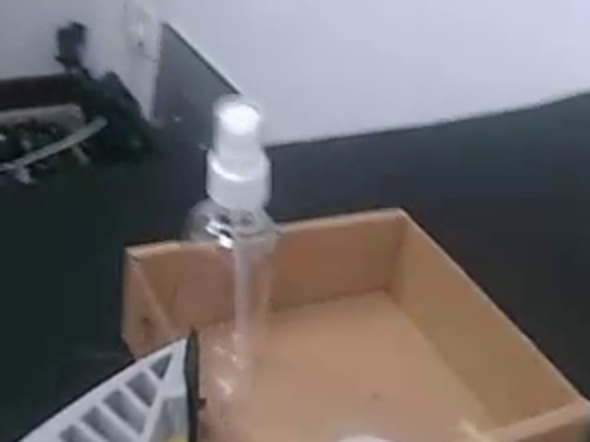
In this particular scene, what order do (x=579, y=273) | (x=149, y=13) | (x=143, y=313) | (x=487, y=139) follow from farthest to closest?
(x=149, y=13) > (x=487, y=139) > (x=579, y=273) > (x=143, y=313)

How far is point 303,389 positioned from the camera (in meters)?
0.454

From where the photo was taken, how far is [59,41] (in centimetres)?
175.9

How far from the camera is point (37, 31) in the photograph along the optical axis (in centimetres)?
173.5

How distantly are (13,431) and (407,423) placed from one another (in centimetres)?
18.4

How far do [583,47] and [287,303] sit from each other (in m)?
0.470

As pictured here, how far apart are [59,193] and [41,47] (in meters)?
1.293

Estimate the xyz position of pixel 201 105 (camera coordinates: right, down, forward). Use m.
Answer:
(-0.151, -0.187, 1.457)

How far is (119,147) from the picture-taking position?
1682mm

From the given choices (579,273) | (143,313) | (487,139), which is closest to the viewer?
(143,313)

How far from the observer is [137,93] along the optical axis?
1656mm

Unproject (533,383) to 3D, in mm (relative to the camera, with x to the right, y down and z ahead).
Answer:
(113, 77, 437)

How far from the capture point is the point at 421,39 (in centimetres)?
99.8

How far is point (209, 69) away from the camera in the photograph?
1.407 meters

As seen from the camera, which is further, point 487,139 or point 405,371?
point 487,139

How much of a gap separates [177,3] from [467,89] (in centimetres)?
63.7

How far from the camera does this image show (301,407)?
44.3cm

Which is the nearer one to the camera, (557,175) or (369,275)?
(369,275)

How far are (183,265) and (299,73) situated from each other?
2.616 ft

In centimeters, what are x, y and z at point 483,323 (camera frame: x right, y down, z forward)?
(9.4, 5.1, 45.9)

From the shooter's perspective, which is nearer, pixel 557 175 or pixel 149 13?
pixel 557 175

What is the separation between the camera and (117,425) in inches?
4.29

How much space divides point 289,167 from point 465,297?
19.6 cm
